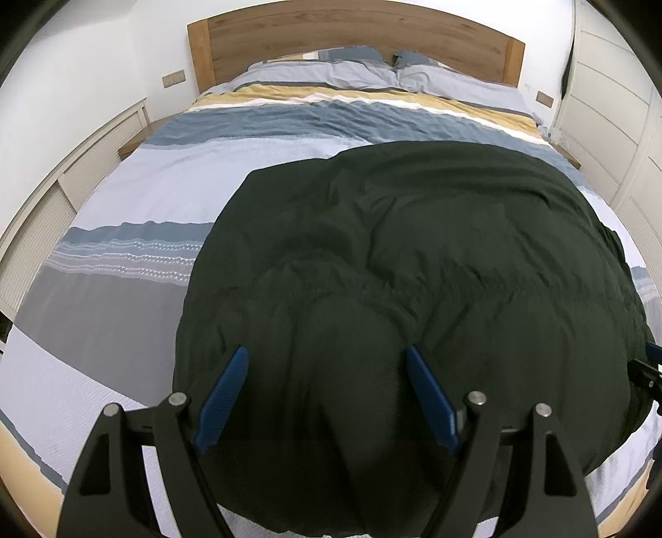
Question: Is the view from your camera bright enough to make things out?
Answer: Yes, the scene is brightly and evenly lit.

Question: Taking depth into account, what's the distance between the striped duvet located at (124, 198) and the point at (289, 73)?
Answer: 0.850m

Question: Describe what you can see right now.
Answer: I see a dark, puffy fabric item spread over a bed with grey, blue, white and yellow striped bedding and a wooden headboard, with black gripper parts with blue pads at the bottom of the view.

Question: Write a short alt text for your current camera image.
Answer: Dark green padded fabric item lying on a bed with striped bedding, with black and blue gripper fingers in the foreground.

